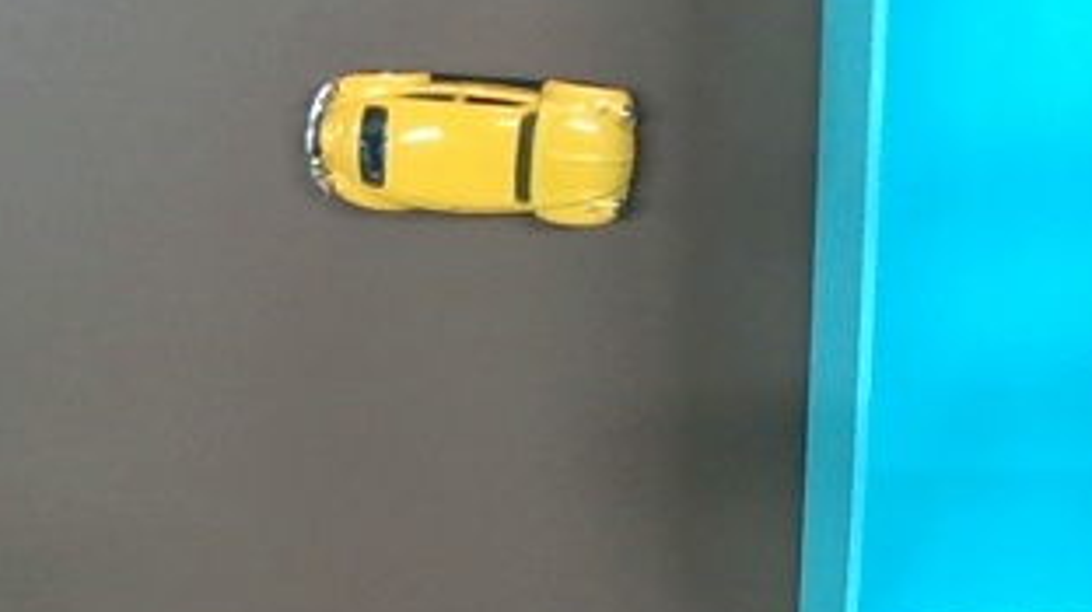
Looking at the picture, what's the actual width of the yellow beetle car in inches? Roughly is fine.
Measured across, the yellow beetle car comes to 2 inches.
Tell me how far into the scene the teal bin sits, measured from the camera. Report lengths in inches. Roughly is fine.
In this image, the depth of the teal bin is roughly 17 inches.
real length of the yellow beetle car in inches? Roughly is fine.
Tip to tip, the yellow beetle car measures about 4 inches.
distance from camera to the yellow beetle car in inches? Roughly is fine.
The distance between the lens and the yellow beetle car is 17 inches.
